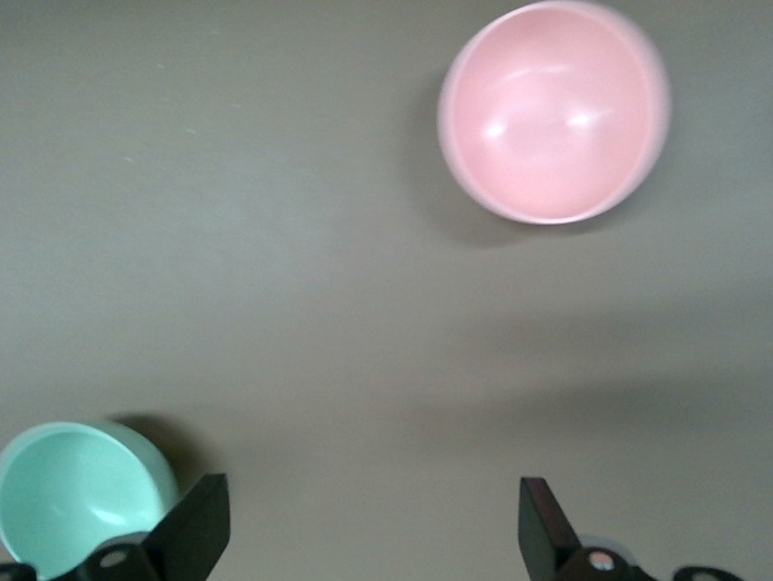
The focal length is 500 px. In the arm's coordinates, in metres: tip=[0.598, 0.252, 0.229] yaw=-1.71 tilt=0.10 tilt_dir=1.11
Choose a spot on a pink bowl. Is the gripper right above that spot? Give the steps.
Pink bowl: at (554, 118)
Where the gripper would land: (422, 360)
Gap right in the picture ≈ 0.097 m
Gap up in the picture ≈ 0.177 m
Picture right, in the arm's axes = (cos(yaw), sin(yaw)) = (cos(-1.71), sin(-1.71)) = (-0.139, -0.990)
Picture up, in the arm's axes = (-sin(yaw), cos(yaw)) = (0.990, -0.139)
Move = gap right × picture right + gap up × picture up = 0.097 × (-0.139, -0.990) + 0.177 × (0.990, -0.139) = (0.162, -0.121) m
Goal = tip + move = (0.598, 0.252) + (0.162, -0.121) = (0.760, 0.131) m
Distance to move = √(0.162² + (-0.121)²) = 0.202 m
Lined up (within 0.02 m)? 0.202 ≥ 0.02, so no
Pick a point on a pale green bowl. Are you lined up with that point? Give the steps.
Pale green bowl: at (83, 485)
Where the gripper would land: (422, 360)
Gap right in the picture ≈ -0.277 m
Gap up in the picture ≈ -0.100 m
Picture right, in the arm's axes = (cos(yaw), sin(yaw)) = (cos(-1.71), sin(-1.71)) = (-0.139, -0.990)
Picture up, in the arm's axes = (-sin(yaw), cos(yaw)) = (0.990, -0.139)
Move = gap right × picture right + gap up × picture up = -0.277 × (-0.139, -0.990) + (-0.100) × (0.990, -0.139) = (-0.060, 0.288) m
Goal = tip + move = (0.598, 0.252) + (-0.060, 0.288) = (0.538, 0.540) m
Distance to move = √((-0.060)² + 0.288²) = 0.294 m
Lined up (within 0.02 m)? 0.294 ≥ 0.02, so no
